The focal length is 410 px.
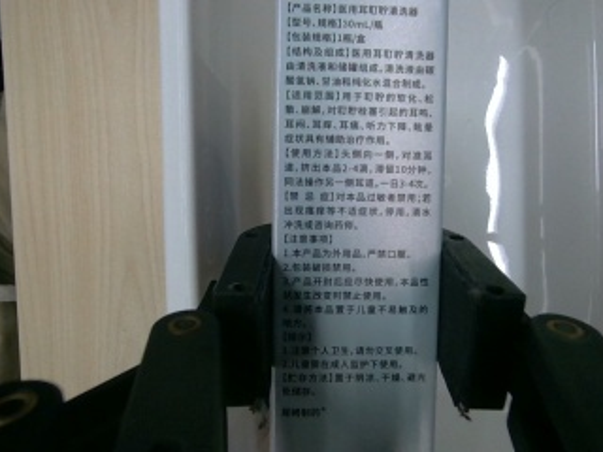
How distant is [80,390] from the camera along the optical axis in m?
0.236

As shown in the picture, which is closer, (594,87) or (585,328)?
(585,328)

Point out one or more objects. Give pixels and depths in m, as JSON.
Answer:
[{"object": "carton", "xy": [360, 226], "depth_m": 0.083}]

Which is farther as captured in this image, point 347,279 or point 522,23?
point 522,23

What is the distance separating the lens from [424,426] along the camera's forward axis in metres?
0.085

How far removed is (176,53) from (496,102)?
0.576 feet

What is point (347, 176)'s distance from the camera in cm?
8.3

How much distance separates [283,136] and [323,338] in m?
0.042

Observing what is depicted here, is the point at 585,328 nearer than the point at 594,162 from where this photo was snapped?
Yes

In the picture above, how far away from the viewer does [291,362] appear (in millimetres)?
84

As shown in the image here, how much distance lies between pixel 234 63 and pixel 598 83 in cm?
19.0

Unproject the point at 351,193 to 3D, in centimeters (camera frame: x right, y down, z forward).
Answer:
(1.0, -0.7, 8.3)

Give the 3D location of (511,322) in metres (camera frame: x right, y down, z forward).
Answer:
(0.036, 0.017, 0.069)

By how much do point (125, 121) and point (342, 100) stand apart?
0.615 ft

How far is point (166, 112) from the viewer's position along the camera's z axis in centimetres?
9.5

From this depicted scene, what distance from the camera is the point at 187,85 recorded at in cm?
9.5

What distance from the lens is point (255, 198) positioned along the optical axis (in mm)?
225

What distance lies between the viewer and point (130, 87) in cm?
23.1
